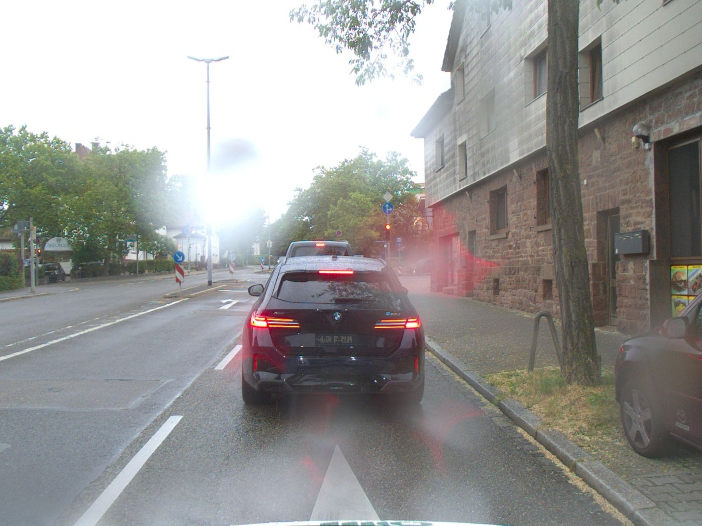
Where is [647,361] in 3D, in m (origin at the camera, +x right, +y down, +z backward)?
(2.12, 0.67, -5.11)

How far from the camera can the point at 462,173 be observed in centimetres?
2292

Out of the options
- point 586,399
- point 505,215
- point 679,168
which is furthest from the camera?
point 505,215

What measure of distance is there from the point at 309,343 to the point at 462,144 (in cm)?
1741

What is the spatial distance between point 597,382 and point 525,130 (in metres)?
10.6

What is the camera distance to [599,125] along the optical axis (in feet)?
43.7

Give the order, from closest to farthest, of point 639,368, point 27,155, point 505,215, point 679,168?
point 639,368
point 679,168
point 505,215
point 27,155

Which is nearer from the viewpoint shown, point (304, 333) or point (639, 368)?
point (639, 368)

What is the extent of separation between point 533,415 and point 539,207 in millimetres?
10496

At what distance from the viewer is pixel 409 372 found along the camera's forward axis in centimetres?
664

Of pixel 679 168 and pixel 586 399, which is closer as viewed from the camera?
pixel 586 399

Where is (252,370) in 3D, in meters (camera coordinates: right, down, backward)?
(-0.92, 0.95, -6.57)

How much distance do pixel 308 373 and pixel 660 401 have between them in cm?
298

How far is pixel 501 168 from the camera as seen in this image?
18.6 m

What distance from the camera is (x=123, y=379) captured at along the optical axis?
8.87 m

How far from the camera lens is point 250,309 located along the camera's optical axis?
21.5ft

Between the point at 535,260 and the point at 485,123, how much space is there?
525cm

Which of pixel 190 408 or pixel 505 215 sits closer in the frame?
pixel 190 408

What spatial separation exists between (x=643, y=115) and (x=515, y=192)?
6677 mm

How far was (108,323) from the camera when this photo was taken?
52.1 ft

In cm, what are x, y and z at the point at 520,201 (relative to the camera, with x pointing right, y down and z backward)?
(424, -147, -1779)

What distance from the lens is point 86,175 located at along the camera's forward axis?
190 feet

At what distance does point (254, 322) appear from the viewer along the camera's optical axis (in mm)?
6619
